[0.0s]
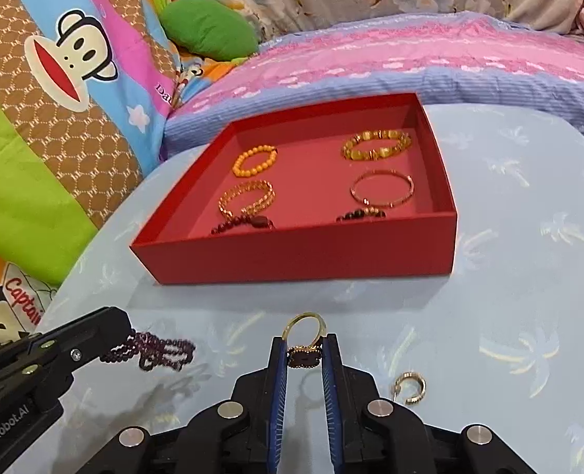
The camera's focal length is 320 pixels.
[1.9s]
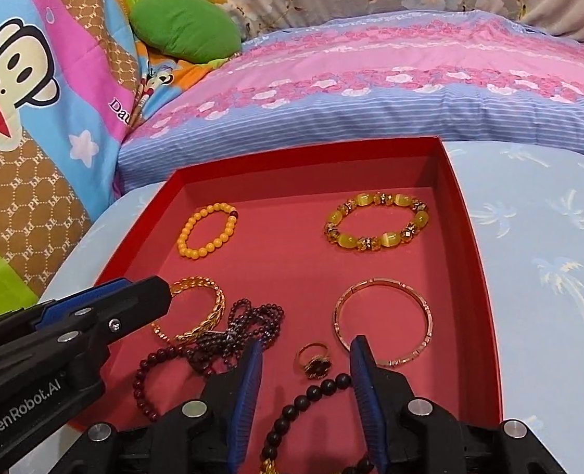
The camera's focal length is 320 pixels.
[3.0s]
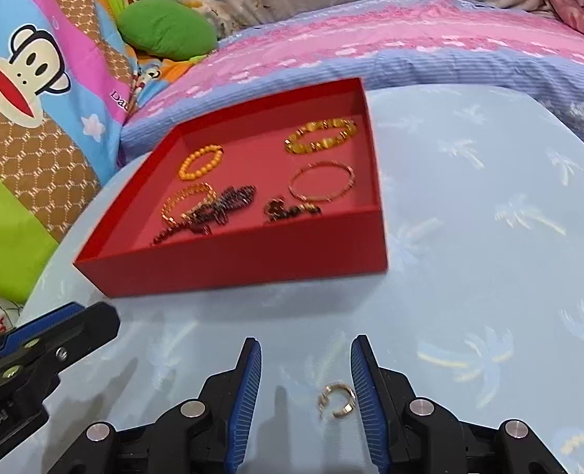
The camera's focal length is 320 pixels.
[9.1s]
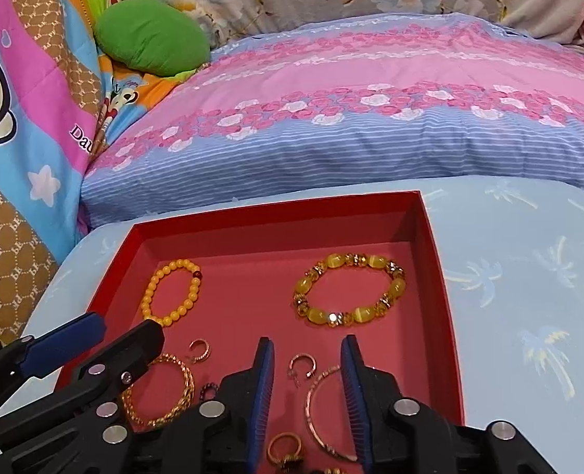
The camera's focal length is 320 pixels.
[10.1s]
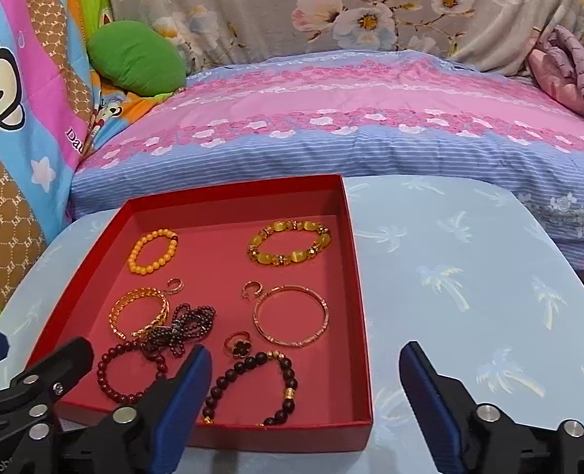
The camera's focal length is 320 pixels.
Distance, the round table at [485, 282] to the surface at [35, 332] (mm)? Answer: 446mm
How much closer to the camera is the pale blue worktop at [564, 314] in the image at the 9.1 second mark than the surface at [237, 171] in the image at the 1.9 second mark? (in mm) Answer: 128mm
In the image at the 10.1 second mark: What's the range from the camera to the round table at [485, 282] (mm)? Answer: 235mm
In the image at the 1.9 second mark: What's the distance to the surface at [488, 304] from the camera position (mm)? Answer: 111mm
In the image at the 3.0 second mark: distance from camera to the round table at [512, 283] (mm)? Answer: 153mm
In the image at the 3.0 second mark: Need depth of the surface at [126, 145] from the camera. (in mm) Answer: 557mm
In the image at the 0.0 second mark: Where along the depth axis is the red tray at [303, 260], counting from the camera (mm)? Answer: 208mm
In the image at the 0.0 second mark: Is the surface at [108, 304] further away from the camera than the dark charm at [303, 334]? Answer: Yes
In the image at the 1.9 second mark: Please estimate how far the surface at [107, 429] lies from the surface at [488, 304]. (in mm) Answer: 138mm
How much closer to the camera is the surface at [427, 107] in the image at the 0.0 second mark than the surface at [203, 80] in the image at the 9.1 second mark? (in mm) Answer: 267mm
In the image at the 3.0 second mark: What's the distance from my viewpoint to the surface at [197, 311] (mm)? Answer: 212mm
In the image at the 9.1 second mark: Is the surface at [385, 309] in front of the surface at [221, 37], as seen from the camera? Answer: Yes
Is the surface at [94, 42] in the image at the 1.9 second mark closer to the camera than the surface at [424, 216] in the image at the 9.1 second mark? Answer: No
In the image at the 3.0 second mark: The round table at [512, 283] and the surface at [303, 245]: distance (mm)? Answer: 124mm
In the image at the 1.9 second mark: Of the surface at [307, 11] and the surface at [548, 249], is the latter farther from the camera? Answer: No
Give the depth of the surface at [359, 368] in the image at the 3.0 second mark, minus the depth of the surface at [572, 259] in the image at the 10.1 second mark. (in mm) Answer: -290mm
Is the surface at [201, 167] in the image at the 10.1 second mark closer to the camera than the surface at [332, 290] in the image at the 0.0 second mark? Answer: No
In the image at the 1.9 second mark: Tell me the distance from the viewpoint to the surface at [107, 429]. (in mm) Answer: 61mm
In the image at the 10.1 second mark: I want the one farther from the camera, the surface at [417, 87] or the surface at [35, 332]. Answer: The surface at [417, 87]
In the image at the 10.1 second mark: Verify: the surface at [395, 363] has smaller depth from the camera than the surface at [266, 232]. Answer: Yes
